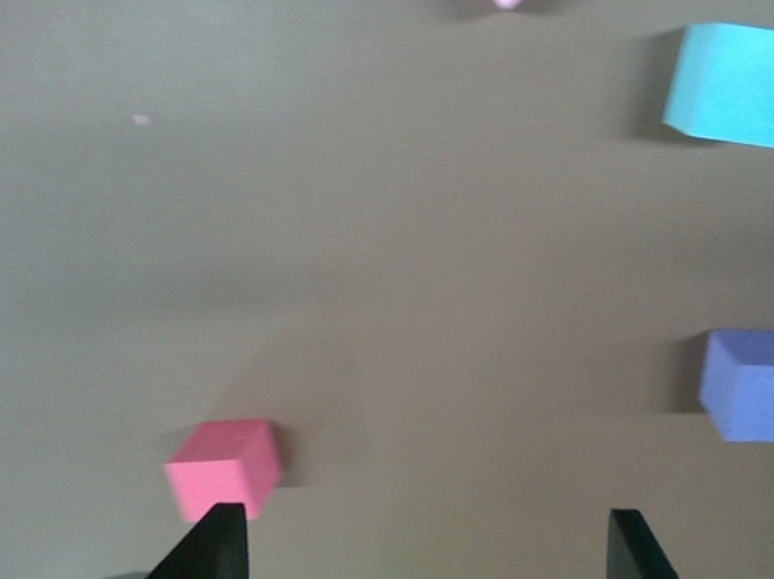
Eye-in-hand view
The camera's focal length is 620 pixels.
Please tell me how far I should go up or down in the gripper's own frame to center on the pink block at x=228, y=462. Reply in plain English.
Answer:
The up/down offset of the pink block at x=228, y=462 from the tool axis, in the end effector's frame, is 8.5cm down.
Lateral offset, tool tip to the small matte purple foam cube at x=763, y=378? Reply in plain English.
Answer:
Probably 21.4cm to the right.
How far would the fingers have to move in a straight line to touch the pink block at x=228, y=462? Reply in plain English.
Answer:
Roughly 35.9cm.
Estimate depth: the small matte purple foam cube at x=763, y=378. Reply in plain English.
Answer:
The small matte purple foam cube at x=763, y=378 sits about 42.0cm away.
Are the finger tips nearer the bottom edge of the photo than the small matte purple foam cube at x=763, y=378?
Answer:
Yes.
